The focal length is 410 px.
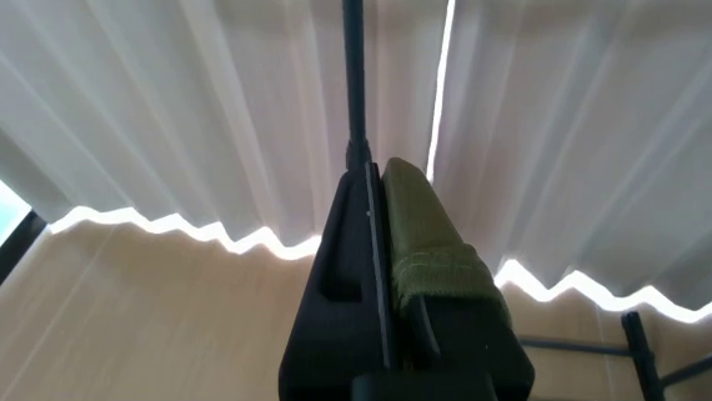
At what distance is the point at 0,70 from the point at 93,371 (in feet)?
2.831

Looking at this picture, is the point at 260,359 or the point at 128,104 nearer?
the point at 128,104

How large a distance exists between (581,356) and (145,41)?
130.3 cm

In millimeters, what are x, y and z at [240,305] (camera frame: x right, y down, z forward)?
(-370, 333, 1305)

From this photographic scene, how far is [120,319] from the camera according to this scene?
1308mm

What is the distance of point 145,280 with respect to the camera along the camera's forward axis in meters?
1.381

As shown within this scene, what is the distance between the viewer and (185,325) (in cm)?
128.0

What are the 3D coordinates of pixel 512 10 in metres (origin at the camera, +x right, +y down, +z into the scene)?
(0.232, -0.283, 0.611)

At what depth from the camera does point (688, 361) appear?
3.595ft

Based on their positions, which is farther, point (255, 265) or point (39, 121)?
point (255, 265)

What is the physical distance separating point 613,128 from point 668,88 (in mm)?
104

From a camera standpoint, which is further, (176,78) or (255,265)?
(255,265)

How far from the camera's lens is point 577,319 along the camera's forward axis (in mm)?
1190

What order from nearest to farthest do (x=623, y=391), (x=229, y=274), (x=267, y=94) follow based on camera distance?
(x=267, y=94) → (x=623, y=391) → (x=229, y=274)

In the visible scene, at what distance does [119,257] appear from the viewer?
1.438 m

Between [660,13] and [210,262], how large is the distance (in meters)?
1.326

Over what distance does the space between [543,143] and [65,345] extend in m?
1.468

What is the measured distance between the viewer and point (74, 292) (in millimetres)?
1373

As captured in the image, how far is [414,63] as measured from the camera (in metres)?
0.707

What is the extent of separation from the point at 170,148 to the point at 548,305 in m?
1.146

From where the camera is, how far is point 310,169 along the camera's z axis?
104.1 centimetres

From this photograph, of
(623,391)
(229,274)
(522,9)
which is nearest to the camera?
(522,9)

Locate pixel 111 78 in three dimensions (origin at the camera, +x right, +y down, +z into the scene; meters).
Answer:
(-0.534, -0.268, 0.882)
